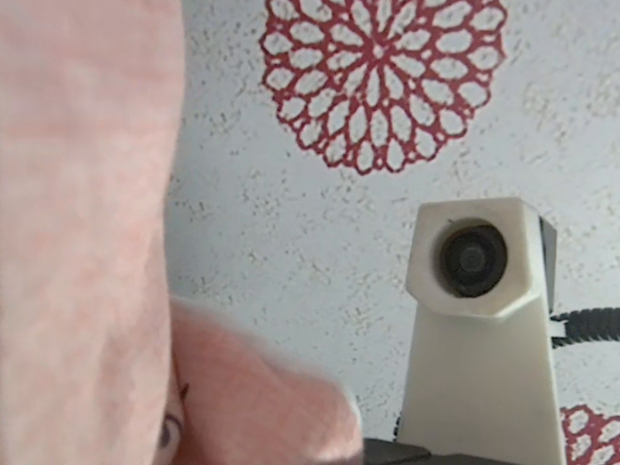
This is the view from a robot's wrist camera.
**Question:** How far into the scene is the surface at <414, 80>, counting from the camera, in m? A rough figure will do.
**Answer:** roughly 0.46 metres

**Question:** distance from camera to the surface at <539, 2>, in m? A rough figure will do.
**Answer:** roughly 0.43 metres

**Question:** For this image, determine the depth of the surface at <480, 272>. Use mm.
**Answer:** roughly 174 millimetres

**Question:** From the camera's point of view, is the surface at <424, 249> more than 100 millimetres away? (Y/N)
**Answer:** Y

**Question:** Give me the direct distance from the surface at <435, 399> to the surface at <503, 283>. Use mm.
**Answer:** roughly 38 millimetres

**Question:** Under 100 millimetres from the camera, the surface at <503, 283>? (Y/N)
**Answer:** N

